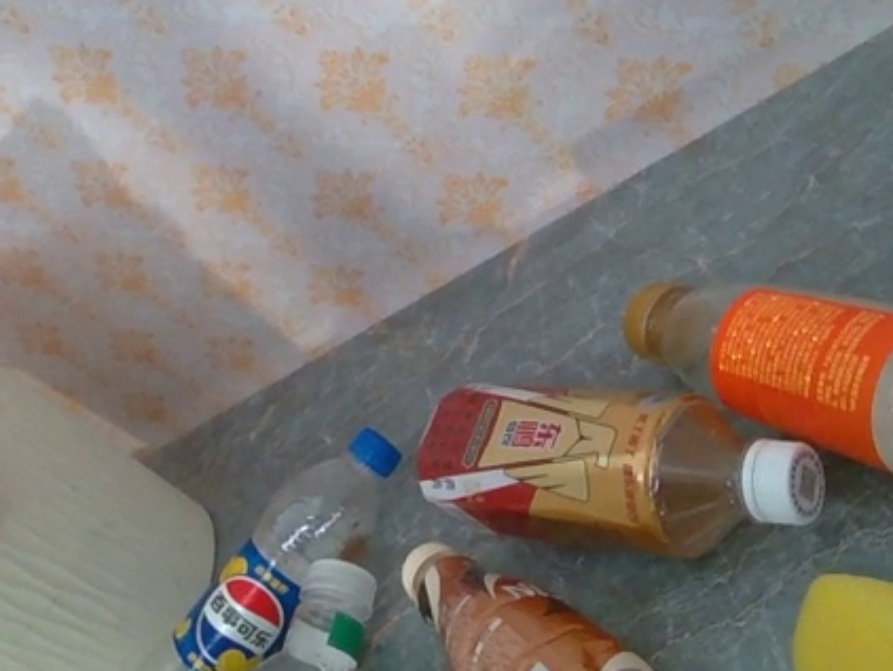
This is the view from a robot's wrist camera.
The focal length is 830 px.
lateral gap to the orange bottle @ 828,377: 16 cm to the right
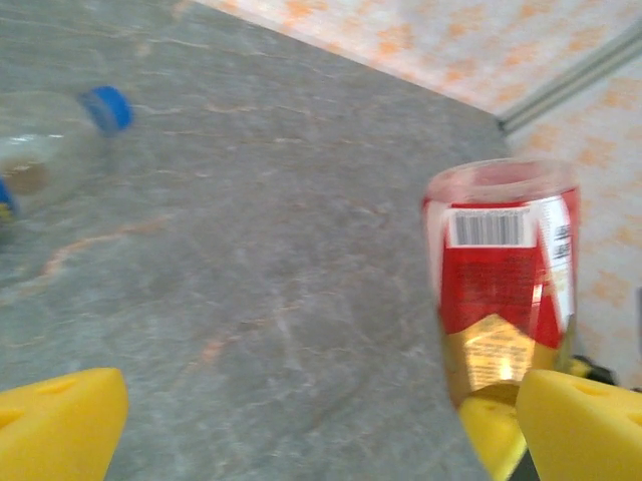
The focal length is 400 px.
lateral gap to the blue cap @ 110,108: 14 cm to the left
